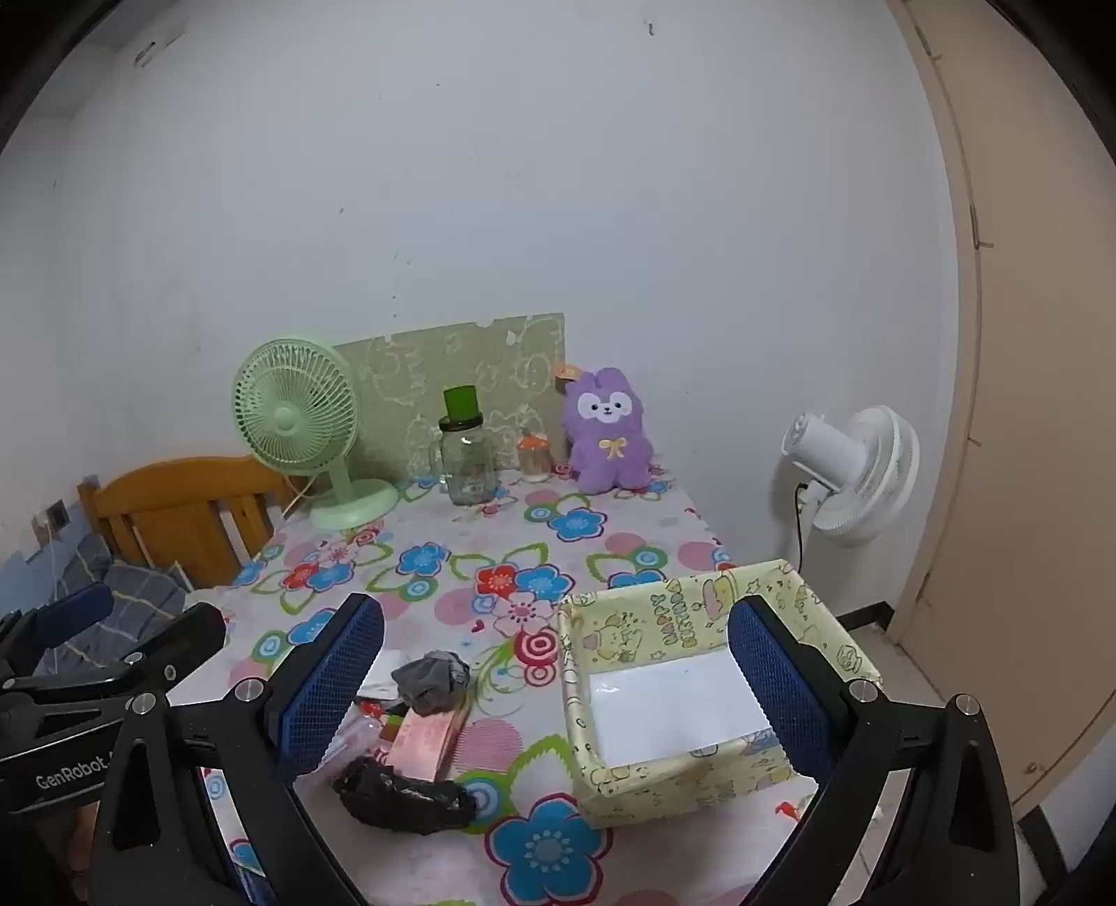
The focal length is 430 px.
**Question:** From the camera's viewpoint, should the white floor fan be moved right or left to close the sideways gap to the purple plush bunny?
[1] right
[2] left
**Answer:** 2

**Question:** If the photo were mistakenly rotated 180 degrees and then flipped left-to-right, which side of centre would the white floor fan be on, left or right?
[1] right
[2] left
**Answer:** 1

